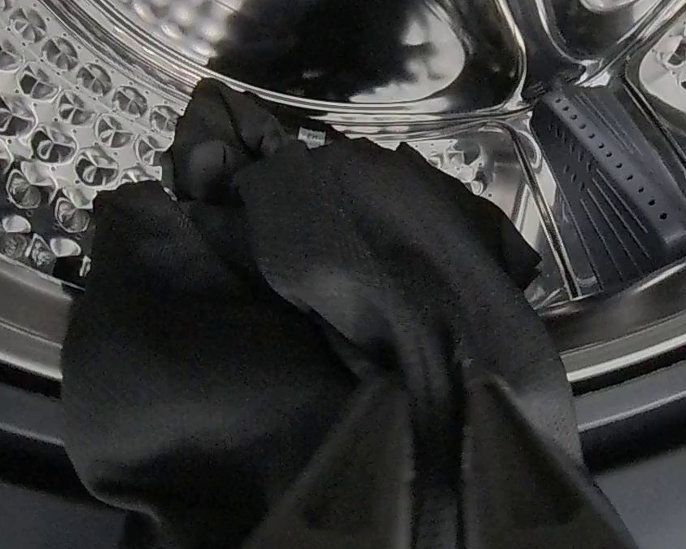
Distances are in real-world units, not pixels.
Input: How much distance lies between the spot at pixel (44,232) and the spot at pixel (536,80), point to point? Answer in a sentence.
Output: The 3D distance between the spot at pixel (44,232) and the spot at pixel (536,80) comes to 32.5cm.
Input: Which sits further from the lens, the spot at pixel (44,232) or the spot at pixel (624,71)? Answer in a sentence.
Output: Between the spot at pixel (624,71) and the spot at pixel (44,232), the greater distance from the camera belongs to the spot at pixel (624,71).
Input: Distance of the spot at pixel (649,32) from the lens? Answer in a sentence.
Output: The image puts the spot at pixel (649,32) at a depth of 22.0cm.
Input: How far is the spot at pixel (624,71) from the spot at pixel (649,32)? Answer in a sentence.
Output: The Euclidean distance from the spot at pixel (624,71) to the spot at pixel (649,32) measures 3.7cm.
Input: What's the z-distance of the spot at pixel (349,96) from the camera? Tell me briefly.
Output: The spot at pixel (349,96) is at a depth of 31.3cm.
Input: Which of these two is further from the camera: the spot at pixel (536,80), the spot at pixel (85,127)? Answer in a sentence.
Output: Of the pair the spot at pixel (536,80) and the spot at pixel (85,127), the one farther out is the spot at pixel (536,80).
